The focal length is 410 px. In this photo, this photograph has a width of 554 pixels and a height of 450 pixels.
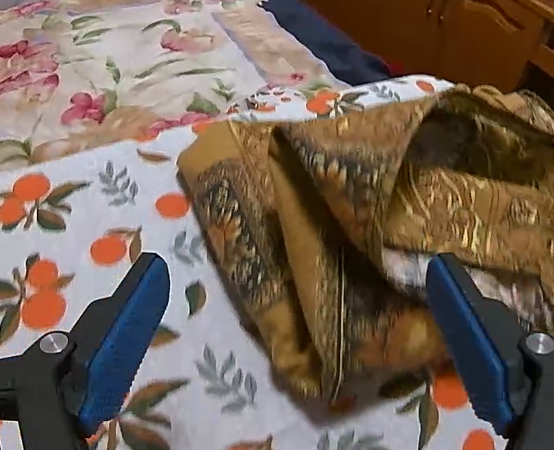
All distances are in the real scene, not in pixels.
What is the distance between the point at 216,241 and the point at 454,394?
0.492ft

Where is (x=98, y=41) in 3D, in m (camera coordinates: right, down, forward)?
(-0.425, -0.412, 0.835)

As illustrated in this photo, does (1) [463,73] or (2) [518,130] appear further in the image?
(1) [463,73]

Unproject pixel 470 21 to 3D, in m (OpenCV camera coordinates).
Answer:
(0.635, -0.644, 1.122)

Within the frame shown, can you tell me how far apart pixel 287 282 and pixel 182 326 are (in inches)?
2.25

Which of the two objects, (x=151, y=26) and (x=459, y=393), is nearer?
(x=459, y=393)

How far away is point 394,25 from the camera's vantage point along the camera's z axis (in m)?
1.396

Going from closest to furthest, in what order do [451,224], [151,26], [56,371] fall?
[56,371]
[451,224]
[151,26]

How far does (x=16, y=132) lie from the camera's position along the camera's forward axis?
61.2 centimetres

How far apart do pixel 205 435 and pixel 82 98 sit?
70.5cm

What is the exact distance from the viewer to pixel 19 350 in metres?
0.173

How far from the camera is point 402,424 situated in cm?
18.0

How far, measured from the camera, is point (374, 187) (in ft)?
0.501

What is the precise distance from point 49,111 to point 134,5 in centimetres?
50.2

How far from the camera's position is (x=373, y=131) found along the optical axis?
0.161m

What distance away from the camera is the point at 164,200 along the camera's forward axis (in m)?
0.245

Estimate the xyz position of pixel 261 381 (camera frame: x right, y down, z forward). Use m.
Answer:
(-0.008, 0.075, 0.188)

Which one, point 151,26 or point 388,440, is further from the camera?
point 151,26

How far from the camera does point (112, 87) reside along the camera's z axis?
0.729m

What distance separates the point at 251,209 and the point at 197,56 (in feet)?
2.417

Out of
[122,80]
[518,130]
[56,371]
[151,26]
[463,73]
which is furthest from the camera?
[463,73]

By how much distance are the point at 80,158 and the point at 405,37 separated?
144.2 cm

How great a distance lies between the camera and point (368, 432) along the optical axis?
6.97 inches
